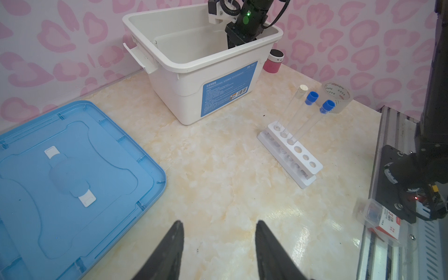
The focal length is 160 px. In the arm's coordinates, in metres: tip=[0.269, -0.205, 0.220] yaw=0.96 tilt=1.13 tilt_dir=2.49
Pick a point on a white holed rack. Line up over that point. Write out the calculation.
White holed rack: pixel (306, 166)
Where the gripper would land: (203, 256)
Offset right in the picture ~ 0.204 m
Offset up in the picture ~ 0.138 m
Picture right, in the arm's axes = (cos(yaw), sin(yaw)) = (cos(0.96), sin(0.96)) = (0.574, 0.819)
Picture up, in the arm's axes = (-sin(yaw), cos(yaw)) = (-0.819, 0.574)
Move = offset right * picture right + offset up * picture up = 0.204 * (0.574, 0.819) + 0.138 * (-0.819, 0.574) = (0.004, 0.246) m
New position = tip + move = (0.269, -0.205) + (0.004, 0.246) = (0.273, 0.041) m
Length of the move = sqrt(0.004**2 + 0.246**2) = 0.246 m
Lined up before moving (within 0.02 m)? 0.246 >= 0.02, so no
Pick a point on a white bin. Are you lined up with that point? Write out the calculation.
White bin: pixel (194, 80)
Where the gripper would land: (203, 256)
Offset right in the picture ~ -0.037 m
Offset up in the picture ~ 0.253 m
Picture right, in the arm's axes = (cos(yaw), sin(yaw)) = (cos(0.96), sin(0.96)) = (0.574, 0.819)
Picture up, in the arm's axes = (-sin(yaw), cos(yaw)) = (-0.819, 0.574)
Move = offset right * picture right + offset up * picture up = -0.037 * (0.574, 0.819) + 0.253 * (-0.819, 0.574) = (-0.228, 0.115) m
New position = tip + move = (0.269, -0.205) + (-0.228, 0.115) = (0.041, -0.090) m
Length of the move = sqrt((-0.228)**2 + 0.115**2) = 0.255 m
Lined up (within 0.02 m)? 0.255 >= 0.02, so no
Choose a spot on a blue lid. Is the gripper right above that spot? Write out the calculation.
Blue lid: pixel (72, 169)
Where the gripper would land: (203, 256)
Offset right in the picture ~ -0.268 m
Offset up in the picture ~ 0.132 m
Picture right, in the arm's axes = (cos(yaw), sin(yaw)) = (cos(0.96), sin(0.96)) = (0.574, 0.819)
Picture up, in the arm's axes = (-sin(yaw), cos(yaw)) = (-0.819, 0.574)
Move = offset right * picture right + offset up * picture up = -0.268 * (0.574, 0.819) + 0.132 * (-0.819, 0.574) = (-0.262, -0.144) m
New position = tip + move = (0.269, -0.205) + (-0.262, -0.144) = (0.007, -0.349) m
Length of the move = sqrt((-0.262)**2 + (-0.144)**2) = 0.299 m
Lined up (within 0.02 m)? 0.299 >= 0.02, so no
